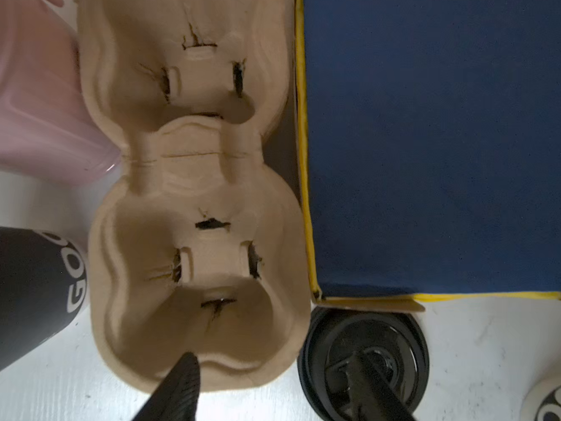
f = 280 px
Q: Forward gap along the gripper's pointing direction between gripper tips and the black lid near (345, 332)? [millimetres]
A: 67 millimetres
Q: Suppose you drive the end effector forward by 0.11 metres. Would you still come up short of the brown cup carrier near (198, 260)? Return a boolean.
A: false
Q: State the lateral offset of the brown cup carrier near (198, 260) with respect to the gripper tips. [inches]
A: left by 1.8 inches
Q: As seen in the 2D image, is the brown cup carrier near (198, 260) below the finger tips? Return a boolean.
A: false
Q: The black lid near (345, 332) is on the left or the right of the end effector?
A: right
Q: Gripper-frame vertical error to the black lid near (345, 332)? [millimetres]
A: down by 63 millimetres
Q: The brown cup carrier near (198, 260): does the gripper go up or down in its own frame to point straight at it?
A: down
